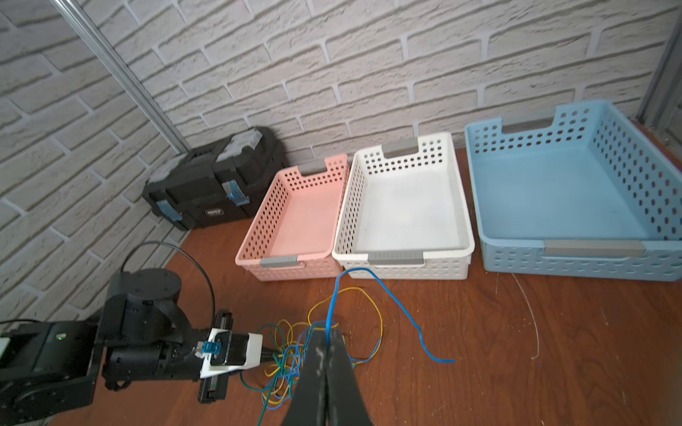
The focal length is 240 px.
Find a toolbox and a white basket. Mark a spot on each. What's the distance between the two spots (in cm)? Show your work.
Toolbox: at (209, 187), depth ≈ 63.0 cm
White basket: at (403, 229), depth ≈ 47.3 cm
Difference across the image ≈ 47.0 cm
Depth difference = 63.0 - 47.3 = 15.7 cm
Distance = √(difference across the image² + depth difference²) = √(47.0² + 15.7²) = 49.6 cm
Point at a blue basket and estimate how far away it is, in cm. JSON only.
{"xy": [576, 185], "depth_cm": 41.0}
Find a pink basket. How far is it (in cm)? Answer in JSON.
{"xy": [302, 259], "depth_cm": 40.8}
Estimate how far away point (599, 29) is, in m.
0.413
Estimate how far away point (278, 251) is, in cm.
55.8
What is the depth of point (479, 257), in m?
0.389
